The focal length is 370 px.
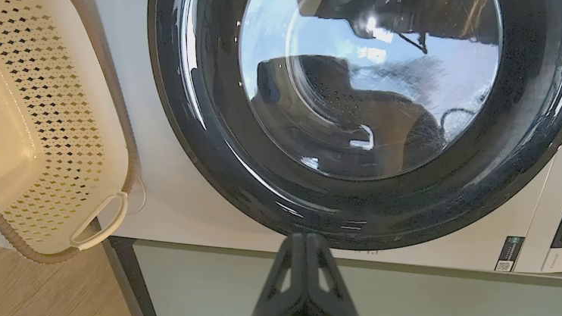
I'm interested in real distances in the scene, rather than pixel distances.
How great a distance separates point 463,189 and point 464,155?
0.136 feet

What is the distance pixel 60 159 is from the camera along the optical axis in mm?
544

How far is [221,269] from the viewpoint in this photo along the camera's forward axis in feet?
2.11

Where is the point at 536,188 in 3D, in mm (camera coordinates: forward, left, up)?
(451, -328, -38)

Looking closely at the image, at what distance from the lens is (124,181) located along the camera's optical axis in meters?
0.55

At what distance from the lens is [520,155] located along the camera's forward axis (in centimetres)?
38.5

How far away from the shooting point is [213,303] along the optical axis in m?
0.69

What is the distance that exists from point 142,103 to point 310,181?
25.6cm

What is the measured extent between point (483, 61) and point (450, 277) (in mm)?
328

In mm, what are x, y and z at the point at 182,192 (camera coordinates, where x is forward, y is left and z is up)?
(583, 152, -54)

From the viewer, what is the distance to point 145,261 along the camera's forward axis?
67.4 cm

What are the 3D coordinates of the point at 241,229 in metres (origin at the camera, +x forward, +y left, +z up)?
(0.593, 0.062, -0.117)

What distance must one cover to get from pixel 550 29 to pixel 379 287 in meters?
0.43

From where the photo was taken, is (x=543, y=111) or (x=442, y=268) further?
(x=442, y=268)

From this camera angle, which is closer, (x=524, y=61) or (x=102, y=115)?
(x=524, y=61)

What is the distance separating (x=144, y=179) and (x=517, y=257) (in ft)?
1.86

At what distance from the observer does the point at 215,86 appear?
464mm

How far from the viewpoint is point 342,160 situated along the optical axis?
493 millimetres

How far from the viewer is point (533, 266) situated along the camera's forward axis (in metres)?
0.50

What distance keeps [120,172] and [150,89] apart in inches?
5.07

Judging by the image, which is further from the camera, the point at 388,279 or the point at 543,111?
the point at 388,279
